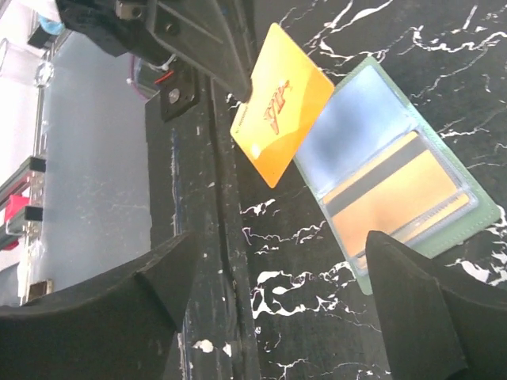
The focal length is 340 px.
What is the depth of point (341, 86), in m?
0.29
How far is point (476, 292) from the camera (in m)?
0.08
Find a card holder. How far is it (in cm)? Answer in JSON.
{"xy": [390, 184], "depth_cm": 24.1}
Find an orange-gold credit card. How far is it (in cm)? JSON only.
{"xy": [293, 89], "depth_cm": 18.8}
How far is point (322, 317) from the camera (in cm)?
27.0
